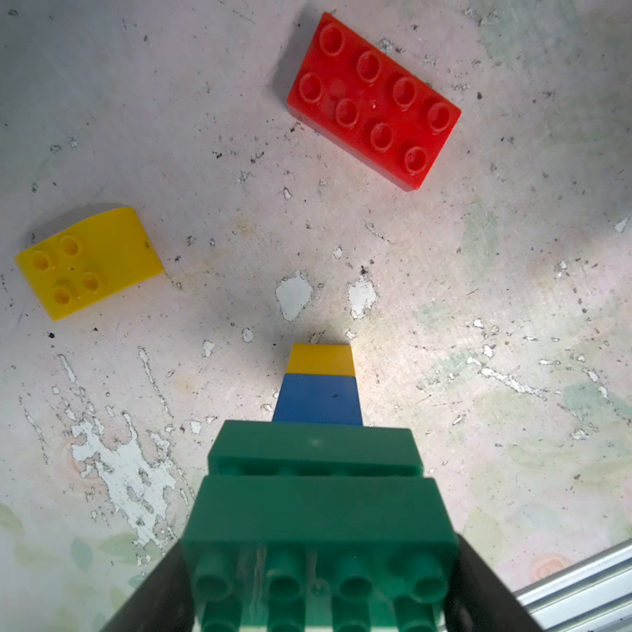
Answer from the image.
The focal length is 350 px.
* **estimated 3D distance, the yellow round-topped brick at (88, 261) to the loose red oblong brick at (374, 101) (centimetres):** 14.0
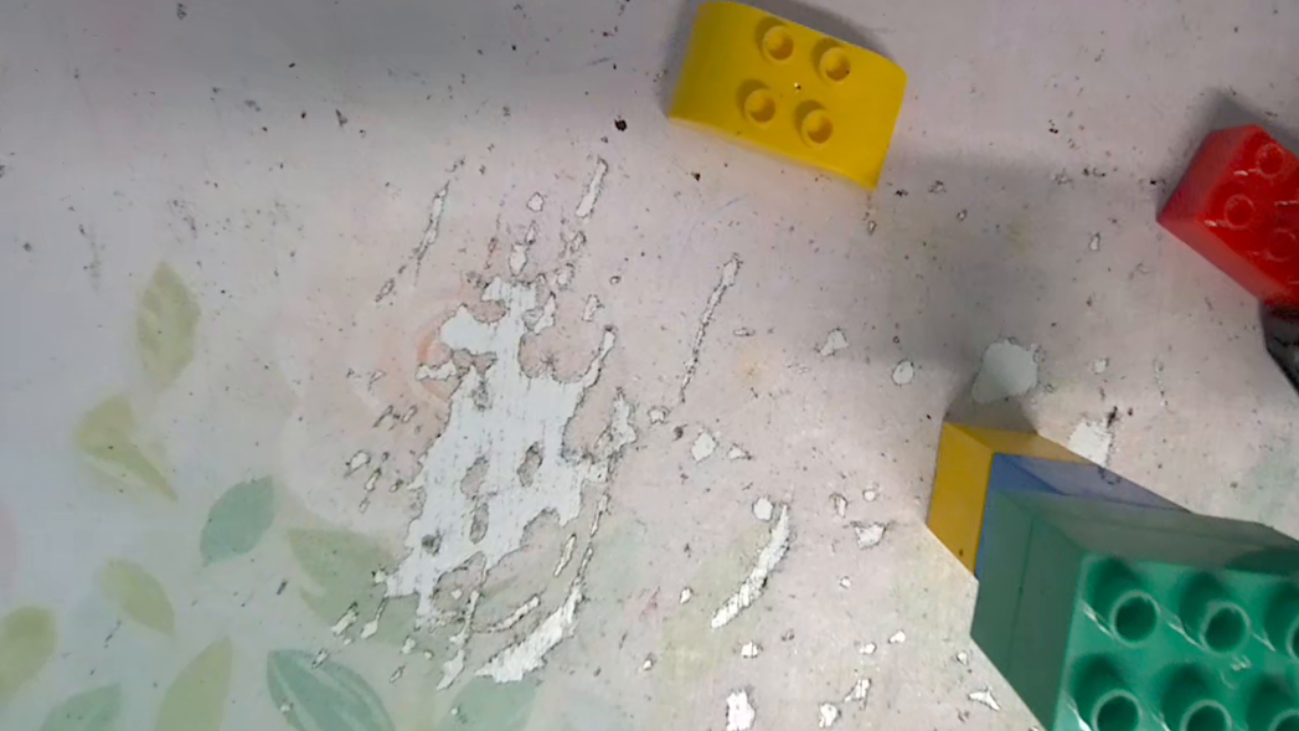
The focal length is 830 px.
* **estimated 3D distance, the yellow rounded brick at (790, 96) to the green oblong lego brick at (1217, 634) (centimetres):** 14.9
